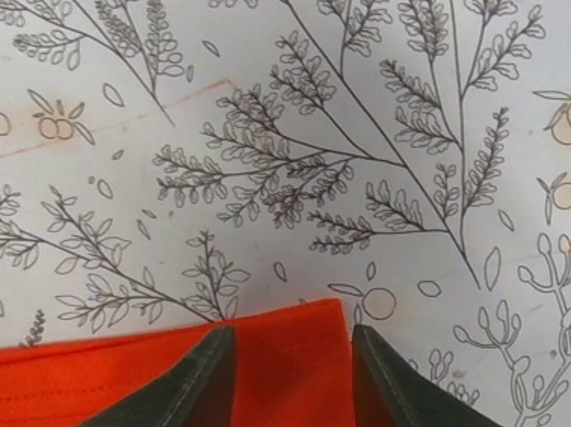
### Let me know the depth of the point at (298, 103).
About 14.9 cm from the camera.

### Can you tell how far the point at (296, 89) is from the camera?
It's about 14.8 cm away.

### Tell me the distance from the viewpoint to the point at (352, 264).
15.6 cm, roughly.

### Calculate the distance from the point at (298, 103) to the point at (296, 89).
About 0.3 cm, straight-line.

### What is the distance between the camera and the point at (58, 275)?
Around 16.1 cm.

